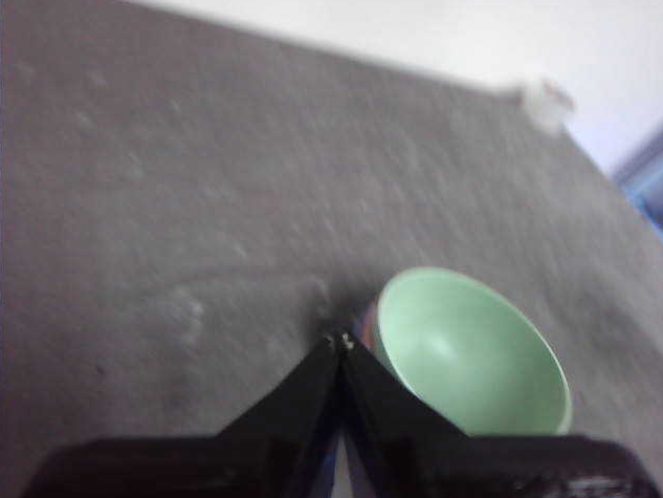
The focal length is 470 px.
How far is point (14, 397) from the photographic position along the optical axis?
0.983 ft

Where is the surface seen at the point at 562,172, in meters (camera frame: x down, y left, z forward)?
(-0.146, -0.442, 0.905)

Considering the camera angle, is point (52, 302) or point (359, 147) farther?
point (359, 147)

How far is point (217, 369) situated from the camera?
363mm

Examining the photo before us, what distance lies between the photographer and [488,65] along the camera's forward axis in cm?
98.4

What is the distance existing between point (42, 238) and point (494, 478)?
40.4 cm

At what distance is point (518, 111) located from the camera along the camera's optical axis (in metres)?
1.02

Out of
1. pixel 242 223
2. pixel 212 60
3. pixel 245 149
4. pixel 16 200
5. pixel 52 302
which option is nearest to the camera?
pixel 52 302

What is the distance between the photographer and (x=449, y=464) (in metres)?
0.05

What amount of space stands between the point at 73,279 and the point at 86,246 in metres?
0.03

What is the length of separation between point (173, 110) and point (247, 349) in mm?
301

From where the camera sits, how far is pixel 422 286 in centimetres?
38.3

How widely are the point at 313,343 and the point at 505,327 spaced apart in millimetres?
162

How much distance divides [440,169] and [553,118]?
18.14 inches

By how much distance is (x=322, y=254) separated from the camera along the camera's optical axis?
493 millimetres

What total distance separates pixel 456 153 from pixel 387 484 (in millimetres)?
745

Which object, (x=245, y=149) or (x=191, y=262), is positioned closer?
(x=191, y=262)

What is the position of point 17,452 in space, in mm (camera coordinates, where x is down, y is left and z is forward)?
(120, 185, 282)

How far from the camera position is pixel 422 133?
760mm

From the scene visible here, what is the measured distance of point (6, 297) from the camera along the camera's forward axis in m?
0.34

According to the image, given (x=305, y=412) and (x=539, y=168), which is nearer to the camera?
(x=305, y=412)

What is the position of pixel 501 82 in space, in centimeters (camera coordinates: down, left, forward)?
(-36.4, -37.0, 103.7)

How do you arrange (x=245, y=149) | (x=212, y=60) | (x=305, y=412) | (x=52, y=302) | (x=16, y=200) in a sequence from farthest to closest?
(x=212, y=60)
(x=245, y=149)
(x=16, y=200)
(x=52, y=302)
(x=305, y=412)
